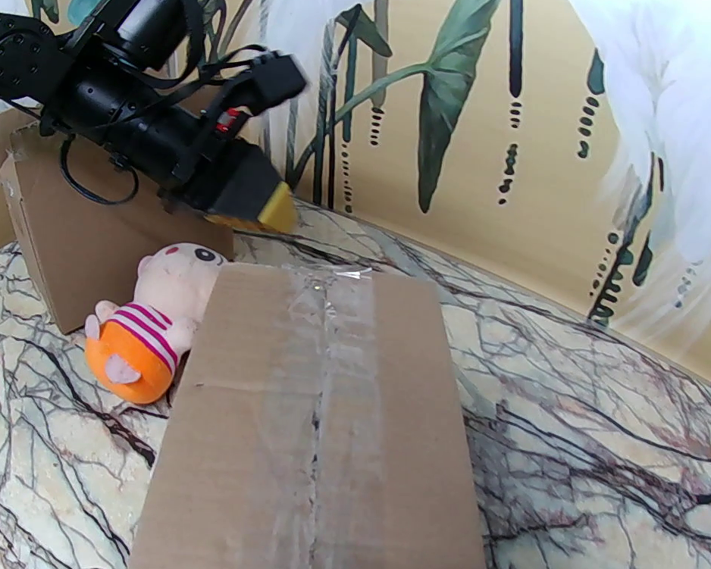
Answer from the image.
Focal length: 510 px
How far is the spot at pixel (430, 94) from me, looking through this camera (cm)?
About 60 cm.
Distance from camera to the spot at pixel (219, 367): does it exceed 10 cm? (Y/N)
Y
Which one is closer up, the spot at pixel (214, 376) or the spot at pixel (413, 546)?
The spot at pixel (413, 546) is nearer.
